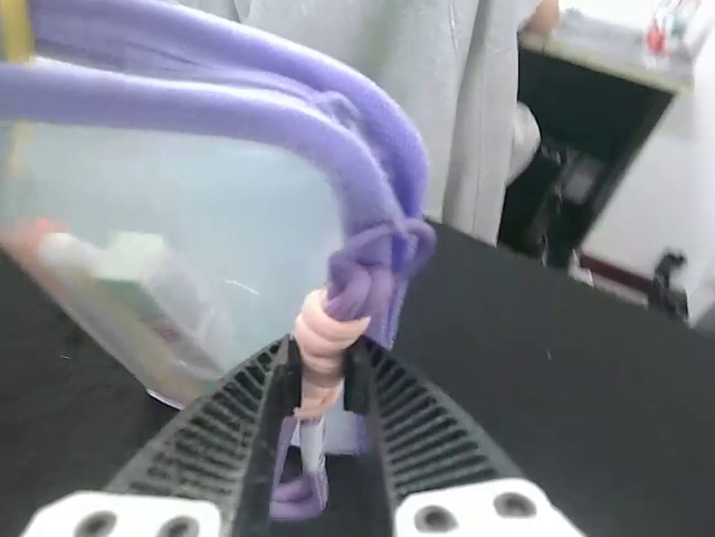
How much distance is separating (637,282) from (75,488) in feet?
5.574

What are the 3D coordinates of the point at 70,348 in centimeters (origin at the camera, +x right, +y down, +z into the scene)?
(-14.9, 4.5, 26.9)

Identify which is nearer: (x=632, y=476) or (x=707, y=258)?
(x=632, y=476)

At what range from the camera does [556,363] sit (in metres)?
0.321

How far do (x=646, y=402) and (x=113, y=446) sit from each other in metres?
0.300

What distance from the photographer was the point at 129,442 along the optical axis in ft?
0.780

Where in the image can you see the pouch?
[168, 235]

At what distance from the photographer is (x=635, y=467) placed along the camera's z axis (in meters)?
0.275

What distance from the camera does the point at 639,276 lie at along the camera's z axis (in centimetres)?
158.0

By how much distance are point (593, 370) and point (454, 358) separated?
0.302 feet

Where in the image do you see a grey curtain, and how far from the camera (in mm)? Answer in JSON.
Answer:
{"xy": [447, 101], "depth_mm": 509}

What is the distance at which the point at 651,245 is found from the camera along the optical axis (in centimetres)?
151.5

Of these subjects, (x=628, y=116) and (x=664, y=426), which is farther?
(x=628, y=116)

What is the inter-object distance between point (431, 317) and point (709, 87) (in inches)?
53.72

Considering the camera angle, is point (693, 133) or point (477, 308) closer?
point (477, 308)

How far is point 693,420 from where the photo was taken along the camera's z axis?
30.5 centimetres

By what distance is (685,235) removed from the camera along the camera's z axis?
4.730ft

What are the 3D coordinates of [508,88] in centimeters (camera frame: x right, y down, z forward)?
(16.4, -18.2, 53.0)

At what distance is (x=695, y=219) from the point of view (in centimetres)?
140.9
